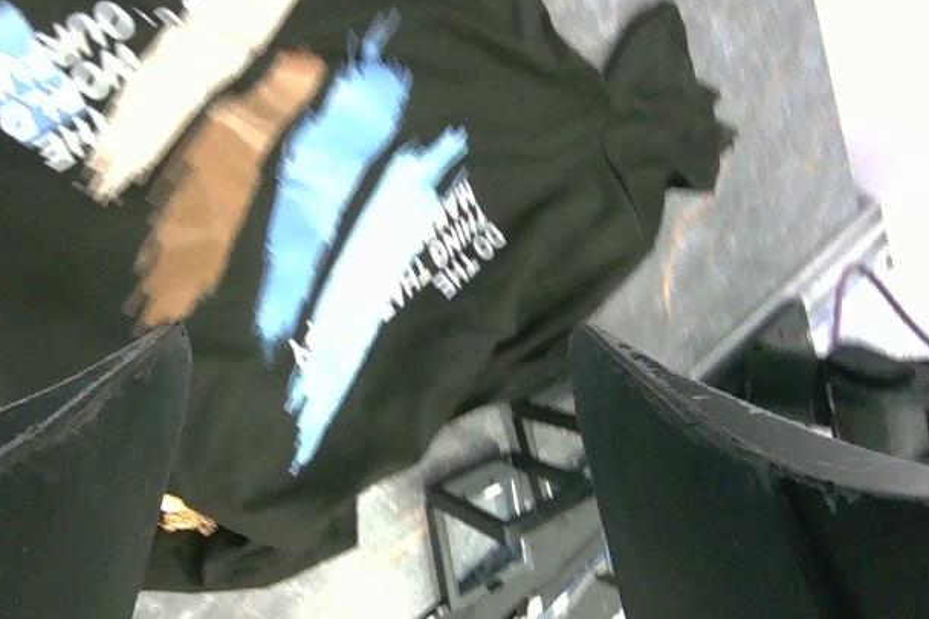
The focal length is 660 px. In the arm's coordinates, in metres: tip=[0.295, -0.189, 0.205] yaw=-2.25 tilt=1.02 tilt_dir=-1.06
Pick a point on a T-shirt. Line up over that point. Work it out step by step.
T-shirt: pixel (123, 107)
Where the gripper would land: (184, 306)
Error right in the picture ≈ -0.025 m
Error up in the picture ≈ 0.089 m
Picture right, in the arm's axes = (cos(yaw), sin(yaw)) = (cos(-2.25), sin(-2.25)) = (-0.628, -0.778)
Picture up, in the arm's axes = (-sin(yaw), cos(yaw)) = (0.778, -0.628)
Move = error right × picture right + error up × picture up = -0.025 × (-0.628, -0.778) + 0.089 × (0.778, -0.628) = (0.085, -0.036) m
Target = tip + move = (0.295, -0.189) + (0.085, -0.036) = (0.380, -0.225) m
Distance to move = √(0.085² + (-0.036)²) = 0.092 m
Lined up already (within 0.02 m)? 0.092 ≥ 0.02, so no
